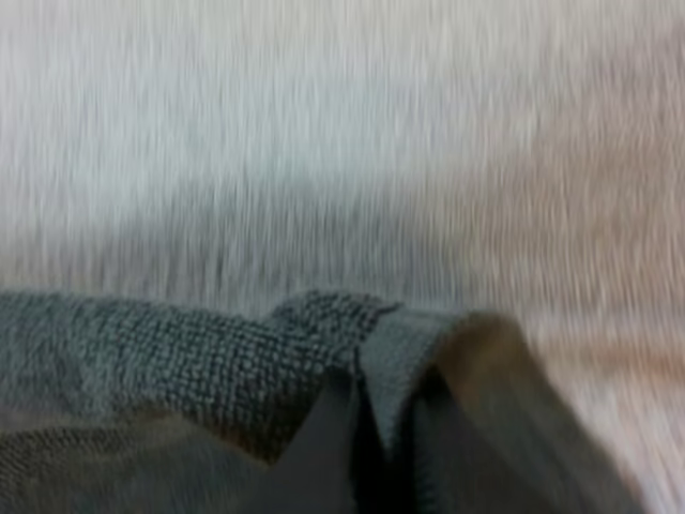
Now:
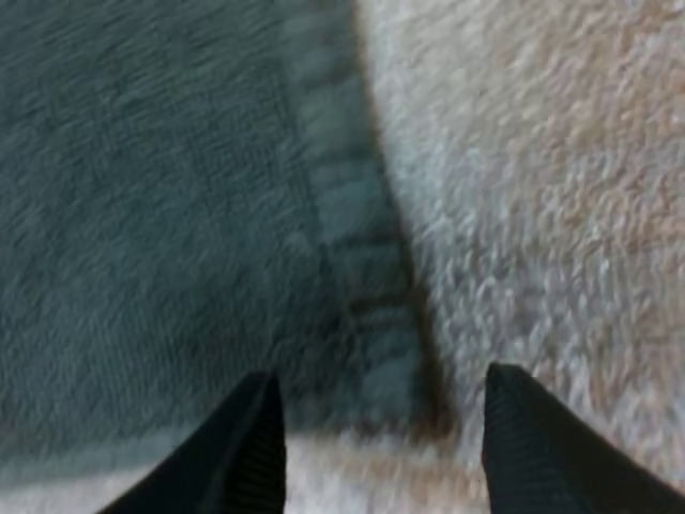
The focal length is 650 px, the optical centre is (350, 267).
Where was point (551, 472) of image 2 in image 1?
on the gripper
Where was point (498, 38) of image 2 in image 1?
out of view
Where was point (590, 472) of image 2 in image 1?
on the gripper
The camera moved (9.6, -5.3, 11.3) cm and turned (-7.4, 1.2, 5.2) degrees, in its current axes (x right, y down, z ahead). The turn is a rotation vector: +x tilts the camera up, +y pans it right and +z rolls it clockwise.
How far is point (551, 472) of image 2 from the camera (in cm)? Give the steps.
Match in image 1: it moves with the camera, so can't triangulate
Depth by eye ≈ 10.4 cm
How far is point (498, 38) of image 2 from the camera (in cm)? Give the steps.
Match in image 1: out of view, so can't triangulate
Depth by eye ≈ 11.3 cm
